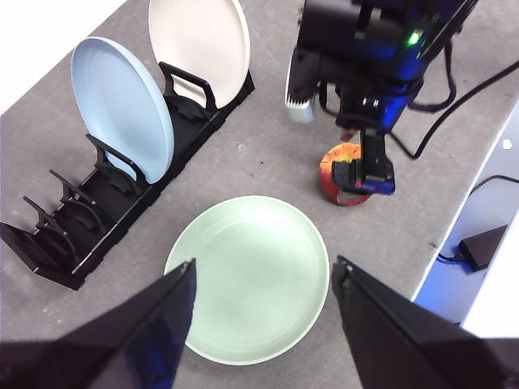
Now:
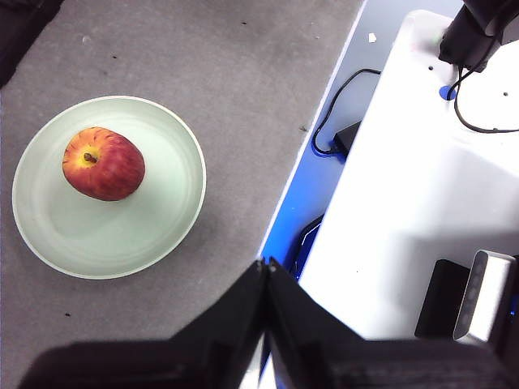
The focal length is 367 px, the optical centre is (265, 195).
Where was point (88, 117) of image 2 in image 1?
[234, 211]
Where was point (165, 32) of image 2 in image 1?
[306, 144]
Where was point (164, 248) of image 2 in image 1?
[281, 344]
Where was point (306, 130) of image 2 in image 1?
[435, 246]
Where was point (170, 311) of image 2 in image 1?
out of view
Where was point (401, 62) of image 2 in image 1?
out of view
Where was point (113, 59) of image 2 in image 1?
[261, 164]
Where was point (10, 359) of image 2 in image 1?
out of view
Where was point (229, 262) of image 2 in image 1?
[343, 374]
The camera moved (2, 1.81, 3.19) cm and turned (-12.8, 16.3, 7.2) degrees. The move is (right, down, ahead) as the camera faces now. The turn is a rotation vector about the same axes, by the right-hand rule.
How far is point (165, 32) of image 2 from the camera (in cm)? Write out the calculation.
In image 1: (306, 144)
Lens distortion: small
Without the rotation = (306, 144) rotated by (12.8, -16.3, -7.2) degrees = (187, 56)
Shift in y = 56 - 32 = 24 px
Pixels from centre = 56 - 195 = -139 px
Depth = (focal length * move down - pixels from centre * move ahead) / shift = (367 * 1.81 - (-139) * 3.19) / 24 = (664.27 - (-443.41)) / 24 = 1107.68 / 24 = 46.2 cm
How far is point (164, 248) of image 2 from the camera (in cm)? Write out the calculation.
In image 1: (281, 344)
Lens distortion: small
Without the rotation = (281, 344) rotated by (12.8, -16.3, -7.2) degrees = (190, 260)
Shift in x = 190 - 164 = 26 px
Pixels from centre = 190 - 265 = -75 px
Depth = (focal length * move right - pixels from centre * move ahead) / shift = (367 * 2 - (-75) * 3.19) / 26 = (734 - (-239.25)) / 26 = 973.25 / 26 = 37.4 cm
